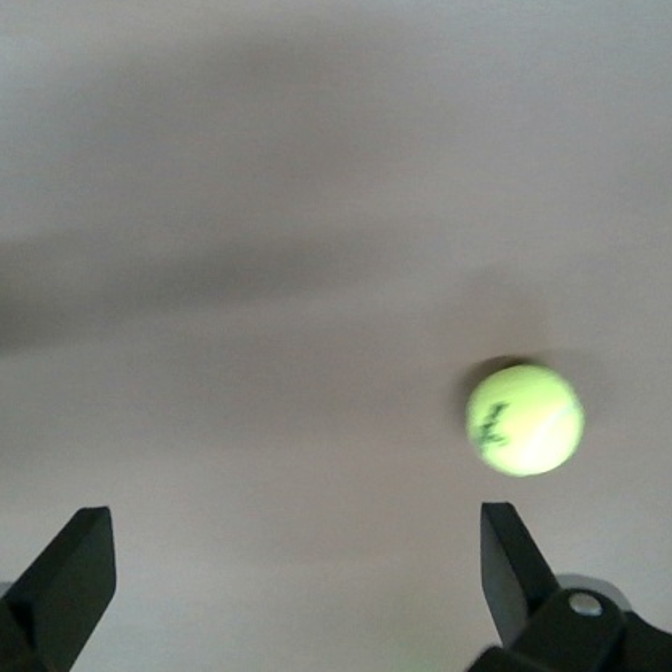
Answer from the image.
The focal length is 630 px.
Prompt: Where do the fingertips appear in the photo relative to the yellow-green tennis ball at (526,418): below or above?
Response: below

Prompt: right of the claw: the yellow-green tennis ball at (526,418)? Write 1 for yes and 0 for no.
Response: 1

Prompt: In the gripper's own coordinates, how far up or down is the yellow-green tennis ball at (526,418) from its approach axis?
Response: down by 43 mm

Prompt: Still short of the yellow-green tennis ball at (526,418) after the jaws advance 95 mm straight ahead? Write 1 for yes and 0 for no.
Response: 1

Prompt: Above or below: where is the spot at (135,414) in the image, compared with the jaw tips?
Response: above

